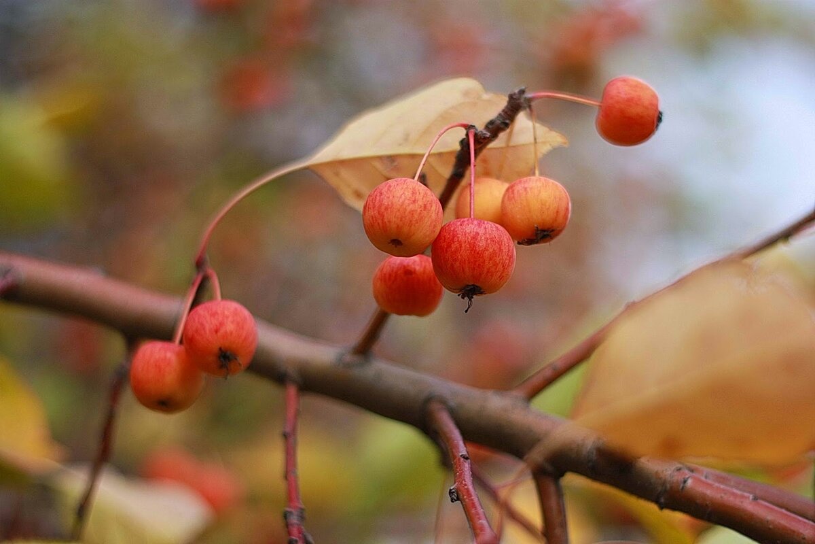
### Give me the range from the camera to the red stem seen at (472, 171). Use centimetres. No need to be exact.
25 centimetres

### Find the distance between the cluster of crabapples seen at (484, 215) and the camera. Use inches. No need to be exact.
10 inches

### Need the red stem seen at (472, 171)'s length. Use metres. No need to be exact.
0.02 metres

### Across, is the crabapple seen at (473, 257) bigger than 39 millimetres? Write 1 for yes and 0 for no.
0

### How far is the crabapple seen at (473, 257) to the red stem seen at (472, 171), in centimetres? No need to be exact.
2 centimetres

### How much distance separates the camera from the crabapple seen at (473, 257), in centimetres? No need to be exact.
24 centimetres

